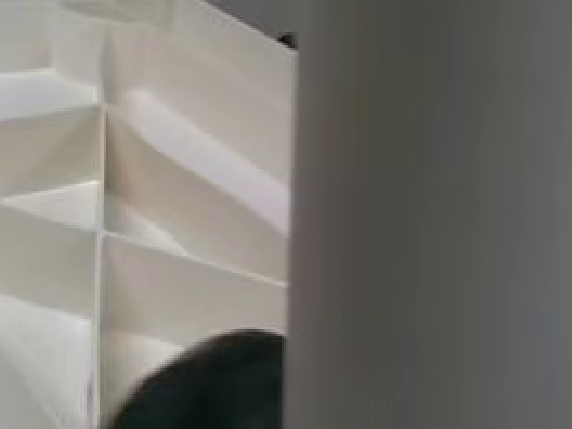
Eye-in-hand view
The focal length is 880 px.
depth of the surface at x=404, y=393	2.1 inches
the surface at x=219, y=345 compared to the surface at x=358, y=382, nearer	the surface at x=358, y=382
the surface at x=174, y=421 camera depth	2.8 inches
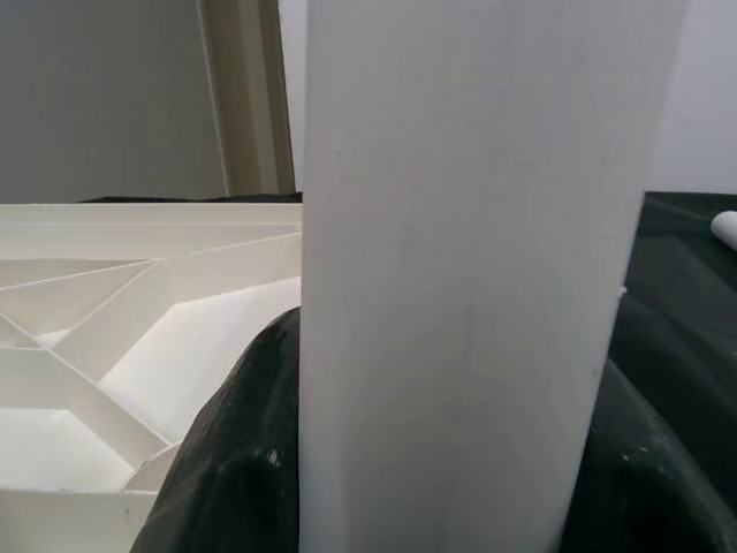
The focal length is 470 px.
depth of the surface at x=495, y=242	2.1 inches
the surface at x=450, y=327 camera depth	2.1 inches
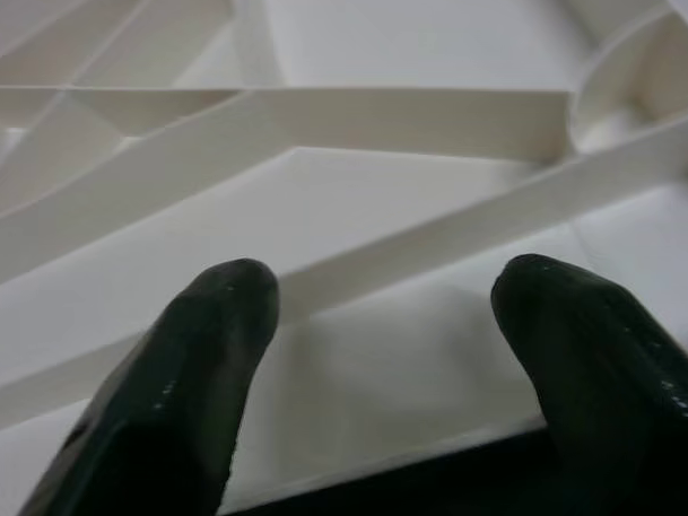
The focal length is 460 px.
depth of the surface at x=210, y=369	2.6 inches
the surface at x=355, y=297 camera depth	5.4 inches
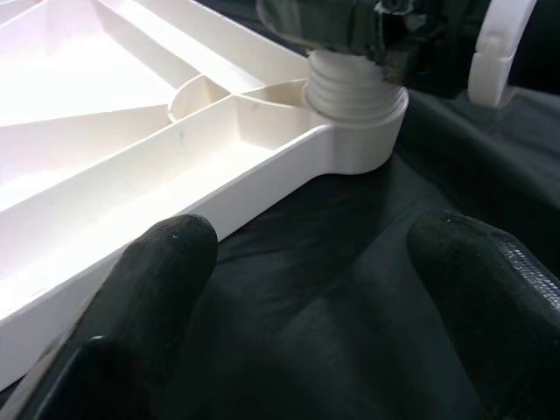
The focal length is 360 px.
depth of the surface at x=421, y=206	7.0 inches
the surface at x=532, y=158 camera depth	7.5 inches
